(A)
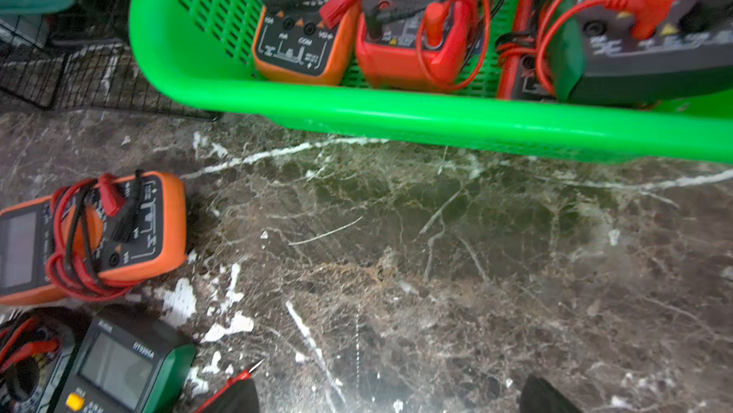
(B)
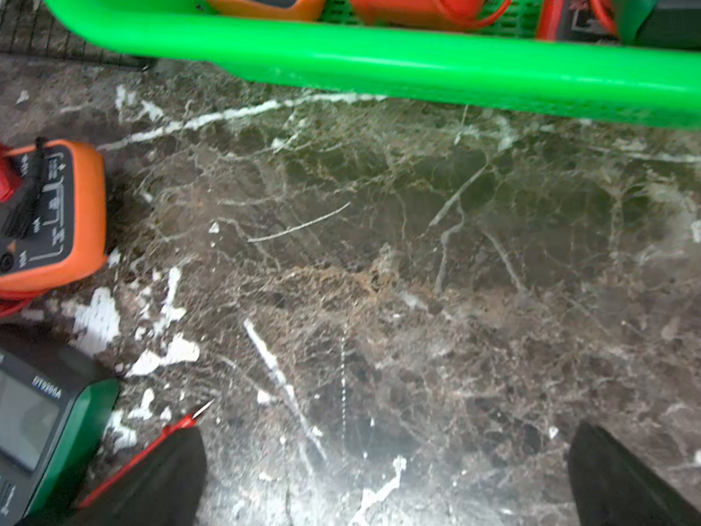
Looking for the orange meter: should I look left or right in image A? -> left
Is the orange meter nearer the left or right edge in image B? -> left
